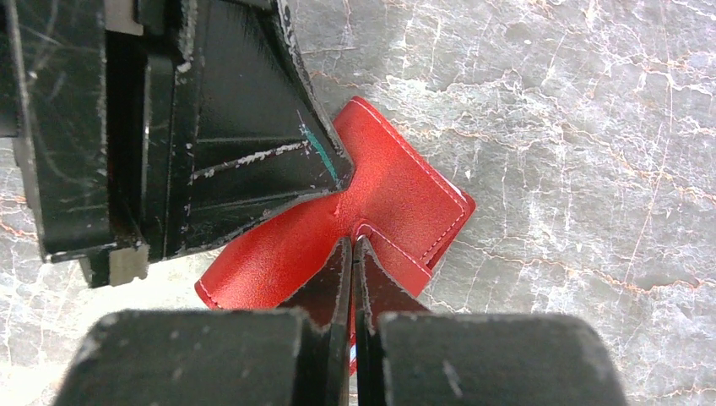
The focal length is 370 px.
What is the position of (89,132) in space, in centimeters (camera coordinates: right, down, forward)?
(-4.4, -1.2, 6.0)

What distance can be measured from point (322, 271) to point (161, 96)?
62mm

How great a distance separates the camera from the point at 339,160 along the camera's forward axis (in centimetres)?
13.7

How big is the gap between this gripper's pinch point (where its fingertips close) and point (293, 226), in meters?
0.026

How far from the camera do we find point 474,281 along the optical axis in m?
0.181

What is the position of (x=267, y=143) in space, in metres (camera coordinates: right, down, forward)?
(-0.026, -0.018, 0.105)

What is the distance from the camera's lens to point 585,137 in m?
0.190

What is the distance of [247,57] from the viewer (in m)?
0.089

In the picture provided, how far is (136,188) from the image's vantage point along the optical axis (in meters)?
0.076

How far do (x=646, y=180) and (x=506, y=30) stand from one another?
0.364 ft

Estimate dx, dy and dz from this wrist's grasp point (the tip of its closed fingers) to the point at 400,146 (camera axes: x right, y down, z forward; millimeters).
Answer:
(21, -41, 8)

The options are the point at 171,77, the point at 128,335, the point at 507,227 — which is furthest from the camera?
the point at 507,227

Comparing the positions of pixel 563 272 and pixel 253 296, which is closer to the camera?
pixel 253 296

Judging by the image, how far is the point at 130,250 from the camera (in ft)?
0.232

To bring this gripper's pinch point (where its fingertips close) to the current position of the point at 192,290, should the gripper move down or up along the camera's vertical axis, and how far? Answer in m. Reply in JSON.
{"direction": "down", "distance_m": 0.021}

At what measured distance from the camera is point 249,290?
149mm

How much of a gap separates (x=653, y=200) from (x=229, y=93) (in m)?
0.222

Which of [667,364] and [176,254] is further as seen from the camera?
[667,364]

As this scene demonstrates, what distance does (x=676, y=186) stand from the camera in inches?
7.82

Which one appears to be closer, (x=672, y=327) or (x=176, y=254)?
(x=176, y=254)

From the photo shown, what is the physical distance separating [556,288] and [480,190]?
0.065 metres

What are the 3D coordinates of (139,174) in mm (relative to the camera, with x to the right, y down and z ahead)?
(-44, -6, 74)

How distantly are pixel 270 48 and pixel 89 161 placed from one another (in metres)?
0.050

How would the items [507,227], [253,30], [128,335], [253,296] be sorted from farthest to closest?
[507,227] > [253,296] > [253,30] > [128,335]

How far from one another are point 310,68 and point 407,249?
0.094m

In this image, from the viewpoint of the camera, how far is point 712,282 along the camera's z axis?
0.202m

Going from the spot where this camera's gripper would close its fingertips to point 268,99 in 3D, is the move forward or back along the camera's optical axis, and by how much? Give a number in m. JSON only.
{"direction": "back", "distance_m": 0.050}
